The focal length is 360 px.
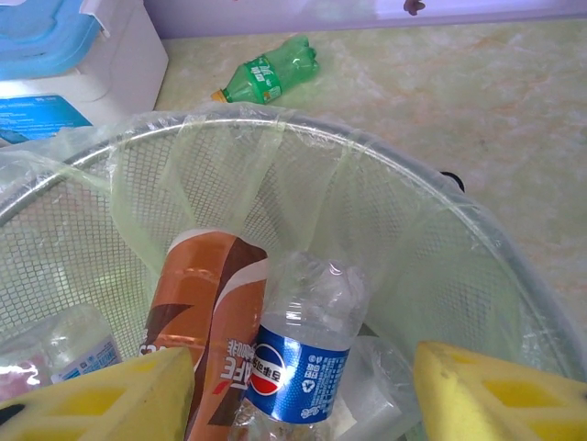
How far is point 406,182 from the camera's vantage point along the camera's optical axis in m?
0.135

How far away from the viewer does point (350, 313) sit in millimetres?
206

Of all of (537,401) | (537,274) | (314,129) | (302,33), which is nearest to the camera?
(537,401)

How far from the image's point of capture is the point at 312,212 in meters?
0.195

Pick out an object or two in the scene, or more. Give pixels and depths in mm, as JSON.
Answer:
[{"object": "green bottle", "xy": [267, 77], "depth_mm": 490}, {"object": "brown bottle", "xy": [197, 304], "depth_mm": 172}, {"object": "blue-labelled Pepsi bottle", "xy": [307, 359], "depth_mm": 188}, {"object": "bin", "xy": [303, 138], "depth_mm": 153}]

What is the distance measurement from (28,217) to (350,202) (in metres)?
0.150

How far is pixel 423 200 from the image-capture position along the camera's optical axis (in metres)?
0.133

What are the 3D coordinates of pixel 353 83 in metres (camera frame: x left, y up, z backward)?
(-0.085, 0.204, -0.526)

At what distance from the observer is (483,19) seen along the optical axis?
1.783ft

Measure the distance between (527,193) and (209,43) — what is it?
54.7 cm

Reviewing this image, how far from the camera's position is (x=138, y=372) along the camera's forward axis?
0.076 meters

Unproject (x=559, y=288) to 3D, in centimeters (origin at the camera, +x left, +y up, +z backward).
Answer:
(-27.0, -6.9, -36.3)

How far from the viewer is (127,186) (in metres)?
0.176

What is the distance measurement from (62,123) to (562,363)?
602mm

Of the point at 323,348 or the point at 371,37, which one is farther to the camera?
the point at 371,37

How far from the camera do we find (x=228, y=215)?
207 mm

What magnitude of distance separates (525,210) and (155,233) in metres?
0.395

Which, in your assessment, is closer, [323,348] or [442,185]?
[442,185]
